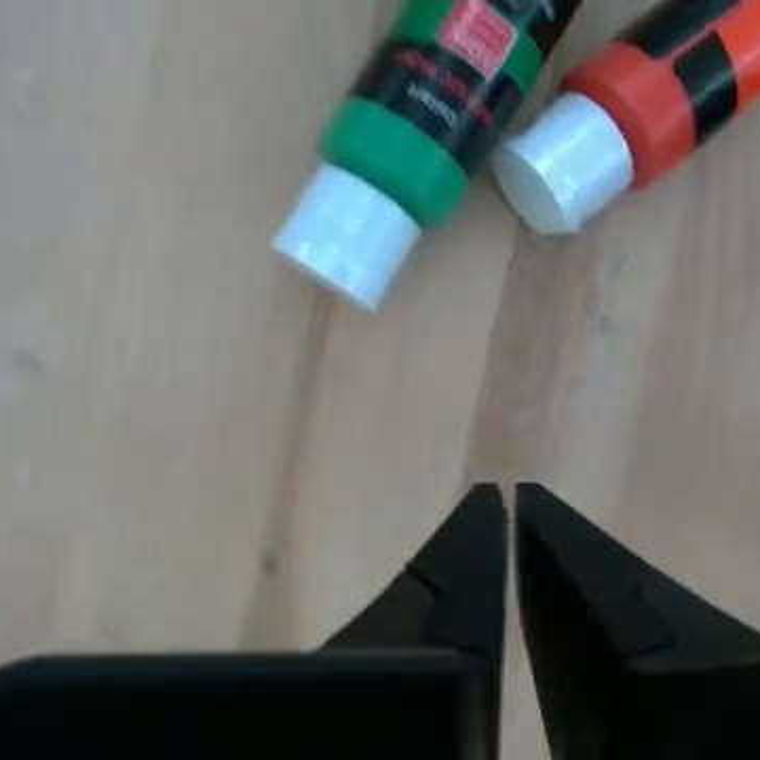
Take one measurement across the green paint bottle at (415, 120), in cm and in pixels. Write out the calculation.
True size: about 3.1 cm
Edges: (355, 83), (481, 160)
Size in the image = sqrt((481 - 355)^2 + (160 - 83)^2) = 148 px
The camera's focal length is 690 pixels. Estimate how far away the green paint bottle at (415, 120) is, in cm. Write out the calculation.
Depth = focal length * true size / size in the image = 690 * 3.1 / 148 = 14.5 cm
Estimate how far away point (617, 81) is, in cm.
15.1
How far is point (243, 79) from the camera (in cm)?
16.2
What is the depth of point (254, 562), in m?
0.18
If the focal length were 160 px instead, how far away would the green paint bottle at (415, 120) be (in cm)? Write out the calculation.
Depth = focal length * true size / size in the image = 160 * 3.1 / 148 = 3.4 cm
